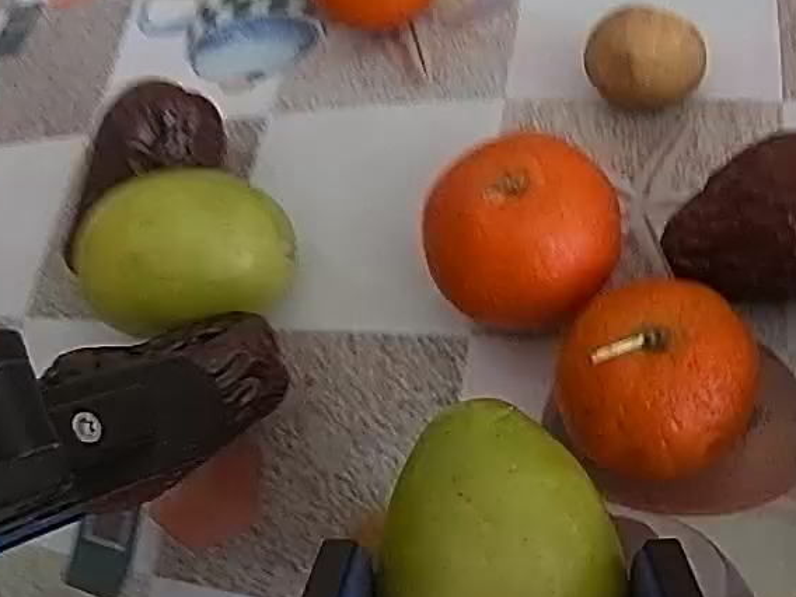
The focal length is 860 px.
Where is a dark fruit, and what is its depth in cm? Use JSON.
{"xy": [788, 219], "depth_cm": 14.8}
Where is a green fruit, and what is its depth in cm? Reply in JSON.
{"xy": [499, 547], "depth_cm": 11.4}
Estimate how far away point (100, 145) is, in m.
0.205
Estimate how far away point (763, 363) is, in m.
0.171
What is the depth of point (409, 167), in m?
0.210
